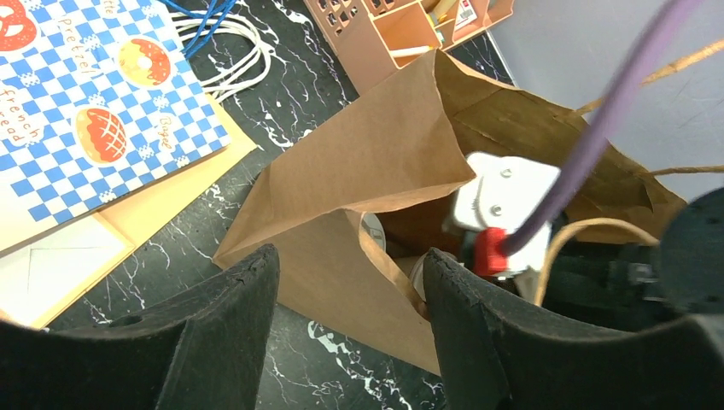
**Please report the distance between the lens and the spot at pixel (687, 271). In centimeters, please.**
roughly 12.2 centimeters

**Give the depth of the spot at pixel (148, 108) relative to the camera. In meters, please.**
roughly 0.344 meters

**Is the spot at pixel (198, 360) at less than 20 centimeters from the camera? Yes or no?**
yes

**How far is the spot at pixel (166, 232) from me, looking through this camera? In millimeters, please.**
roughly 367 millimeters

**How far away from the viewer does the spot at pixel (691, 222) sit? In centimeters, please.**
roughly 12.6 centimeters

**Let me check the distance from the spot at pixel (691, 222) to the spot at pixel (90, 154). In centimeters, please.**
roughly 40.5 centimeters

